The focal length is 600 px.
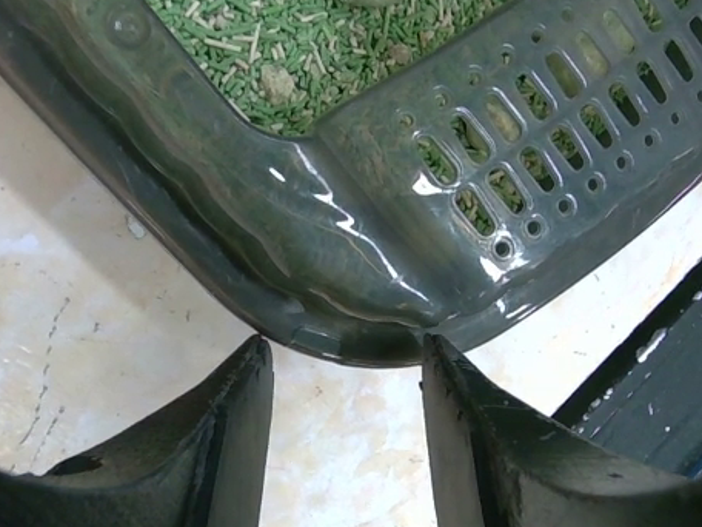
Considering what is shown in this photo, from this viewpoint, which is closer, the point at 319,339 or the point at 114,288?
the point at 319,339

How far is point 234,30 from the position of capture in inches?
6.39

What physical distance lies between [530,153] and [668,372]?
0.16 m

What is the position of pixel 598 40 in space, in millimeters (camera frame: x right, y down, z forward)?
(61, -55, 149)

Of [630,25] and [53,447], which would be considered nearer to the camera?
[630,25]

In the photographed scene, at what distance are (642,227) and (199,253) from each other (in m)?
0.12

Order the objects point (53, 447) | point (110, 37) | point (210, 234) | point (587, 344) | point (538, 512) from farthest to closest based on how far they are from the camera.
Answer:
point (587, 344) > point (53, 447) > point (210, 234) > point (110, 37) > point (538, 512)

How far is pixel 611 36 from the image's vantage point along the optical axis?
0.15 m

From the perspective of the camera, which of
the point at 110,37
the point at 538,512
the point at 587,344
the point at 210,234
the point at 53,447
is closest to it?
the point at 538,512

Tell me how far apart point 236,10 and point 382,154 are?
0.07 m

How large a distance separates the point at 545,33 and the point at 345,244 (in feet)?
0.24

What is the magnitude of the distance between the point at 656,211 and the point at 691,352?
0.12 meters

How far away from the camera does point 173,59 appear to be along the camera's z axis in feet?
0.36

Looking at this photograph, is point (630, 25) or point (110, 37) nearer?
point (110, 37)

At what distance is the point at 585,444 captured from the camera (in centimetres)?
8.4

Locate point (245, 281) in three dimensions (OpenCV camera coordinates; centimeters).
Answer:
(-2.4, 0.4, 13.6)

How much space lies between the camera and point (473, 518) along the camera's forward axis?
0.09m

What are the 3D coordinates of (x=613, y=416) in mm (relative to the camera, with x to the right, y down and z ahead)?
(111, 65, 252)

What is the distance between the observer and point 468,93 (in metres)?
0.14

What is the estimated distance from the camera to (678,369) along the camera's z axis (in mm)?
258

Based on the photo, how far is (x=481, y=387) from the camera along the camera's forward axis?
10.8cm

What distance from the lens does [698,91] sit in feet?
0.51
